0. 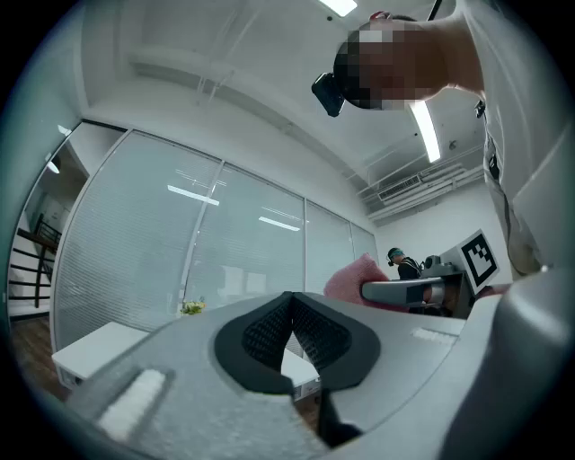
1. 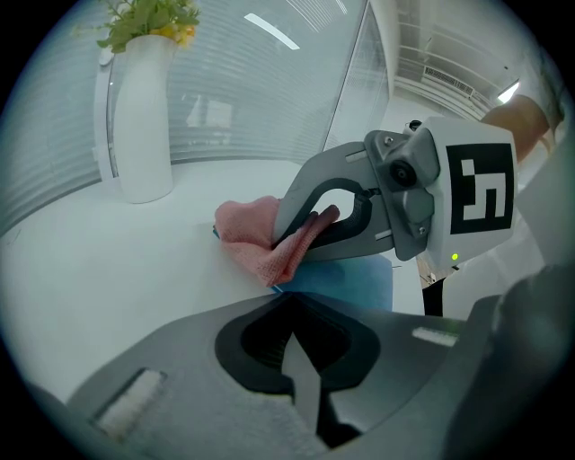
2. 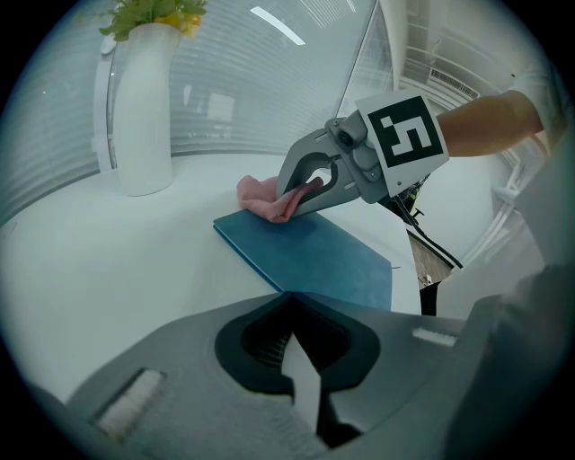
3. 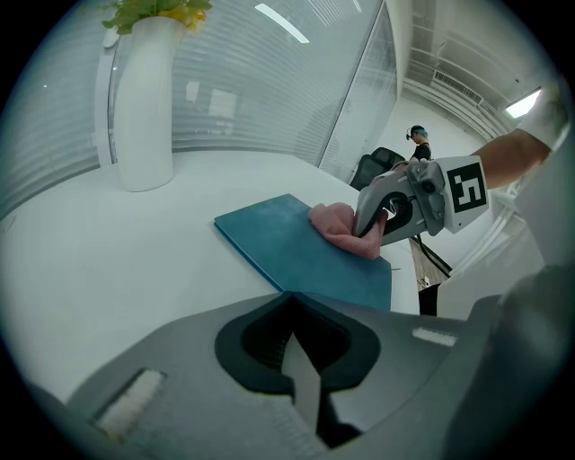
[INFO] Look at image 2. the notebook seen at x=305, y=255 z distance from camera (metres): 0.16
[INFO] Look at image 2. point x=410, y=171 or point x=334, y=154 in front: point x=410, y=171
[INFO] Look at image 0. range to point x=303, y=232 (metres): 1.59
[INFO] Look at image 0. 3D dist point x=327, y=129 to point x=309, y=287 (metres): 2.37
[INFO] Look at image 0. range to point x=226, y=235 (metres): 1.06
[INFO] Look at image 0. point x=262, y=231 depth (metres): 1.27
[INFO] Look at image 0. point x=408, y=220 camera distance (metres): 2.59
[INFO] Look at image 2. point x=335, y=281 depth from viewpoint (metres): 0.14
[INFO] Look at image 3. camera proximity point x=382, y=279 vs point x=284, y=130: point x=382, y=279
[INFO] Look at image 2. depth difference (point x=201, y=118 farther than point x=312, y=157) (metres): 0.14
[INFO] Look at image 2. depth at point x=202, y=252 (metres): 0.13
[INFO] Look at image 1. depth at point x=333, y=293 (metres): 0.13
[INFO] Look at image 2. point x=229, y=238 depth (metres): 0.15
